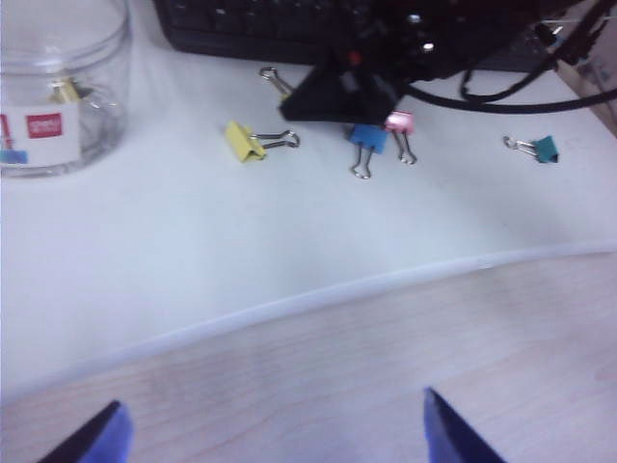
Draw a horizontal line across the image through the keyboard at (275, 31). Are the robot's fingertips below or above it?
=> Below
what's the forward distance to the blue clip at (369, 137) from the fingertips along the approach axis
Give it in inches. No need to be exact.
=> 10
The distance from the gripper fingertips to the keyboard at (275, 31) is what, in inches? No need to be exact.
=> 12
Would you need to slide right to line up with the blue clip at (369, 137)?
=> Yes
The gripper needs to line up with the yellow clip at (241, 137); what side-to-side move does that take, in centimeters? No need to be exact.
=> 4 to the left
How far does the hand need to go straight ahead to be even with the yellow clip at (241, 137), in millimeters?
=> 197
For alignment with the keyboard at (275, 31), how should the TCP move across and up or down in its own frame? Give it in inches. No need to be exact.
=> 1 to the left / 2 up
